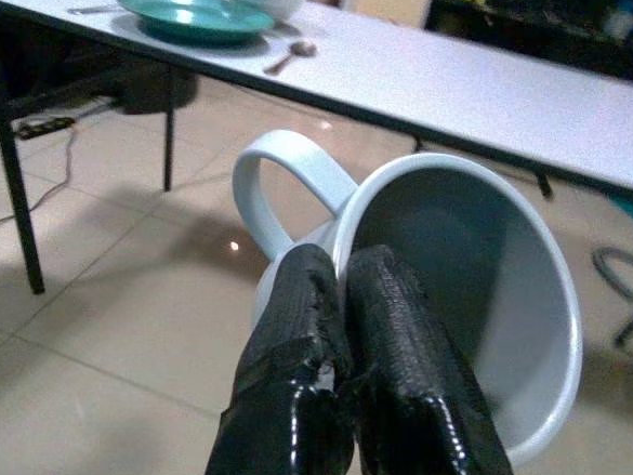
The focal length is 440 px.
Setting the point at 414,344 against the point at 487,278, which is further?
the point at 487,278

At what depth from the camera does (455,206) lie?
0.409 feet

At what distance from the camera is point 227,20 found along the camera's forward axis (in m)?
0.639

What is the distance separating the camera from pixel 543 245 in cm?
12.7

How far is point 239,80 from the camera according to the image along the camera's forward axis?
1.748ft

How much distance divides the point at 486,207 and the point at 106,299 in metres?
1.025

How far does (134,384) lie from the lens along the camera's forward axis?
84.7 centimetres

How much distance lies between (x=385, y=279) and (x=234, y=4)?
70.1 cm

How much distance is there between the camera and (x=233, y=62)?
1.780 ft

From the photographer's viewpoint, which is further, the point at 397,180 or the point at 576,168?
the point at 576,168

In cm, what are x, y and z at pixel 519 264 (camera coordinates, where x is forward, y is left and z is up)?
(13.1, -6.0, -0.8)

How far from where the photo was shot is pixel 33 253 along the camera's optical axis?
3.092 ft

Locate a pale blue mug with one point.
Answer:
[448, 291]

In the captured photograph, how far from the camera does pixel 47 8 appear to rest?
577 mm

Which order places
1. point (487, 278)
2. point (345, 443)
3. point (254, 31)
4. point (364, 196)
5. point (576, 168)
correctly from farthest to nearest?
point (254, 31), point (576, 168), point (487, 278), point (364, 196), point (345, 443)

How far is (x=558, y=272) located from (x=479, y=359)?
0.037m

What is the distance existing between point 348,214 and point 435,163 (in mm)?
32

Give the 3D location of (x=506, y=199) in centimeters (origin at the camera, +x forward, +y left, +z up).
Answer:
(12.5, -5.4, 1.1)
